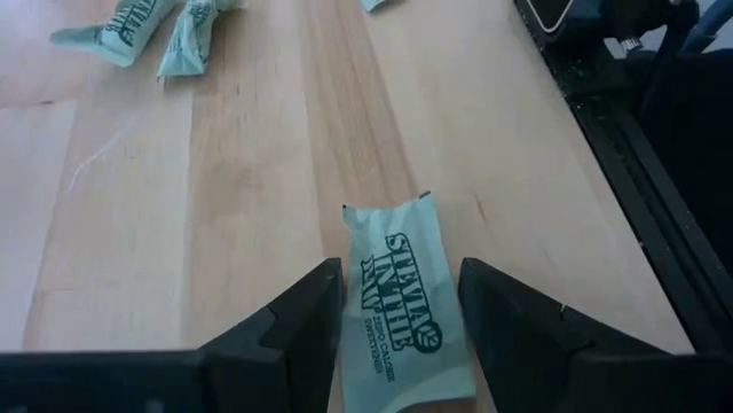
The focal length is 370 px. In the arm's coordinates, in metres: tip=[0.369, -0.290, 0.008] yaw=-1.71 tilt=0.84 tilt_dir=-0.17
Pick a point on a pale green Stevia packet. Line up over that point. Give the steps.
Pale green Stevia packet: pixel (394, 304)
Where the gripper would land: (404, 274)
Offset right in the picture ~ -0.003 m
Offset up in the picture ~ -0.012 m
Picture right, in the arm's axes = (cos(yaw), sin(yaw)) = (cos(-1.71), sin(-1.71)) = (-0.139, -0.990)
Picture up, in the arm's axes = (-sin(yaw), cos(yaw)) = (0.990, -0.139)
Move = offset right * picture right + offset up * picture up = -0.003 * (-0.139, -0.990) + (-0.012) * (0.990, -0.139) = (-0.011, 0.005) m
Target = tip + move = (0.369, -0.290) + (-0.011, 0.005) = (0.358, -0.285) m
Distance to move = sqrt((-0.011)**2 + 0.005**2) = 0.012 m
Lined up before the move (within 0.02 m)? 0.012 < 0.02, so yes
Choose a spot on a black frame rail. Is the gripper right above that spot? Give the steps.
Black frame rail: pixel (641, 172)
Where the gripper would land: (404, 274)
Offset right in the picture ~ 0.074 m
Offset up in the picture ~ 0.029 m
Picture right, in the arm's axes = (cos(yaw), sin(yaw)) = (cos(-1.71), sin(-1.71)) = (-0.139, -0.990)
Picture up, in the arm's axes = (-sin(yaw), cos(yaw)) = (0.990, -0.139)
Move = offset right * picture right + offset up * picture up = 0.074 * (-0.139, -0.990) + 0.029 * (0.990, -0.139) = (0.018, -0.077) m
Target = tip + move = (0.369, -0.290) + (0.018, -0.077) = (0.387, -0.367) m
Distance to move = sqrt(0.018**2 + (-0.077)**2) = 0.079 m
Lined up (within 0.02 m)? 0.079 >= 0.02, so no
